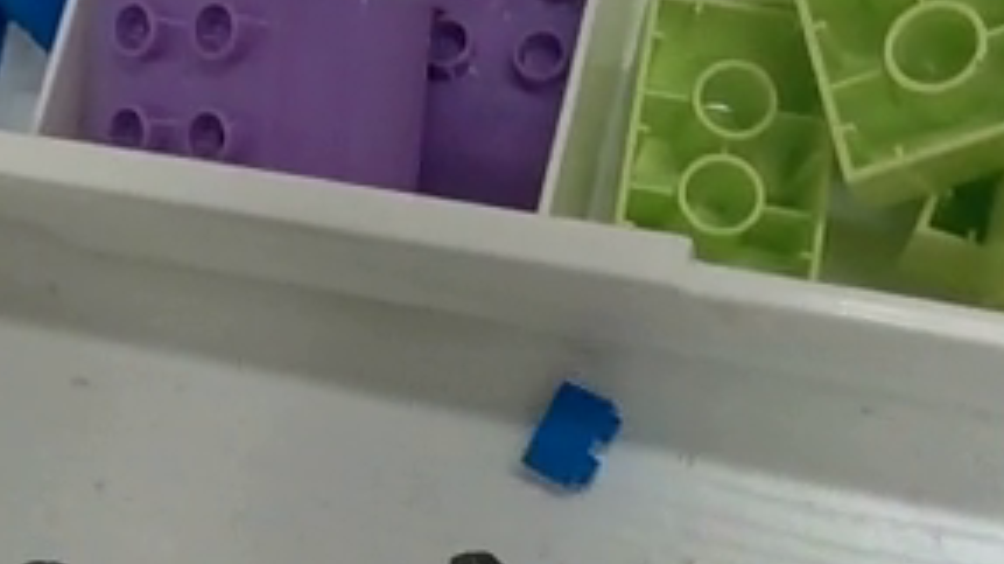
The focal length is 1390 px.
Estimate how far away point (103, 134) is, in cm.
22.3
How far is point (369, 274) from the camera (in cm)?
21.9
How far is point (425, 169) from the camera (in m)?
0.229
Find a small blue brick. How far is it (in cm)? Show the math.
Position in the image: (568, 443)
Edges: (552, 480), (596, 392)
Size in pixels = sqrt((596 - 552)^2 + (480 - 392)^2) = 98 px
Actual size ≈ 1.6 cm
Distance from the camera = focal length * actual size / size in pixels = 1390 * 1.6 / 98 = 22.7 cm
